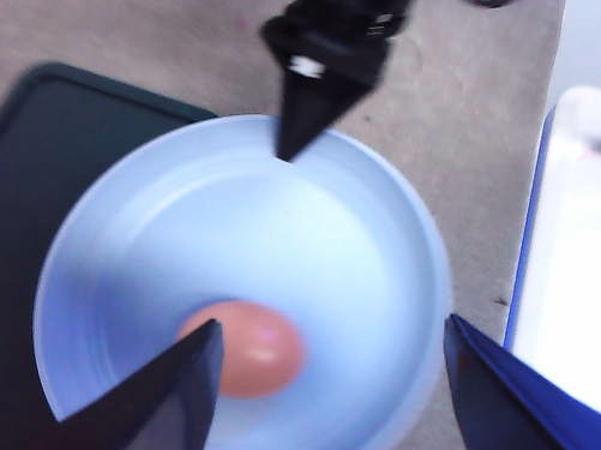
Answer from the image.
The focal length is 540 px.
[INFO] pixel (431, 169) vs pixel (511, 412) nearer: pixel (511, 412)
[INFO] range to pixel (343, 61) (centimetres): 26
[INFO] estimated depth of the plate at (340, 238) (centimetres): 30
